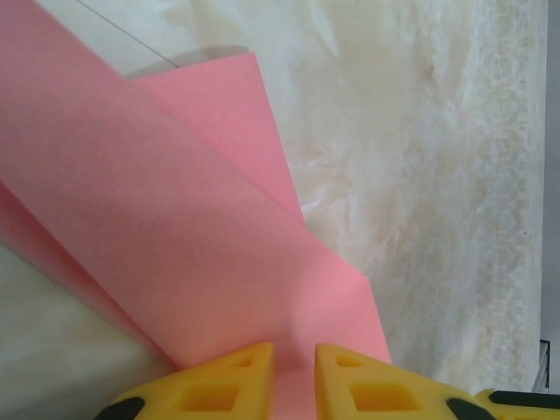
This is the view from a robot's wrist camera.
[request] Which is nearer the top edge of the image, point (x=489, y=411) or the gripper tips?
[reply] the gripper tips
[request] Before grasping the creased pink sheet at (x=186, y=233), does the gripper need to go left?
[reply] yep
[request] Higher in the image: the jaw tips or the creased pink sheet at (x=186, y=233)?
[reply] the creased pink sheet at (x=186, y=233)
